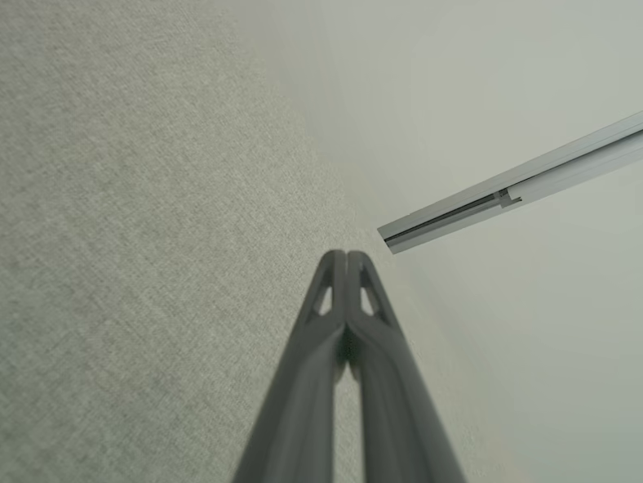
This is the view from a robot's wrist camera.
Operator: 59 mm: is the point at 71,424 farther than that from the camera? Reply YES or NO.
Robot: YES
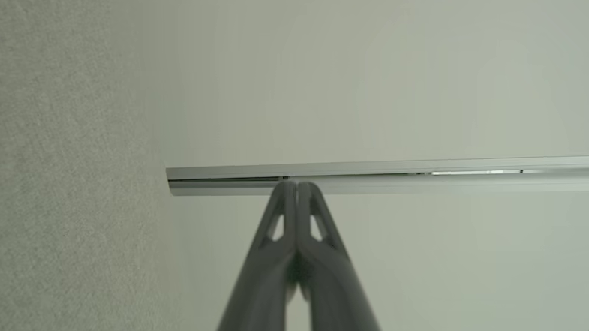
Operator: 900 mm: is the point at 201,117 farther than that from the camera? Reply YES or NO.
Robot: NO
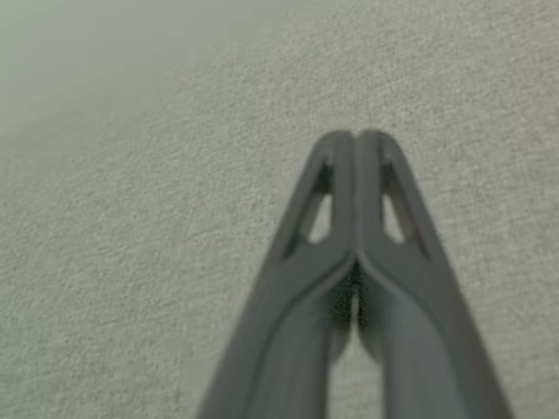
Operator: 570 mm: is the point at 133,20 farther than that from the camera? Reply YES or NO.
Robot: YES
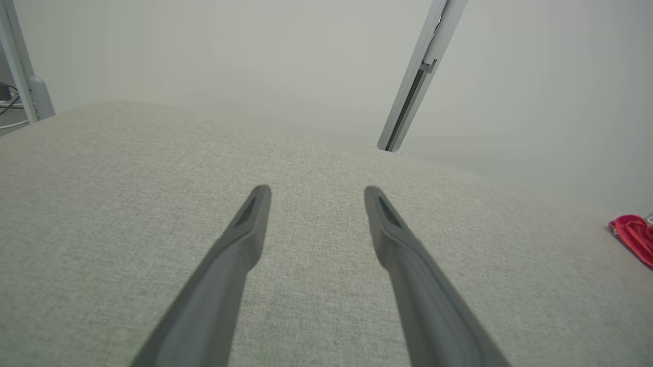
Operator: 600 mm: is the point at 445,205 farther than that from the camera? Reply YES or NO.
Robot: NO
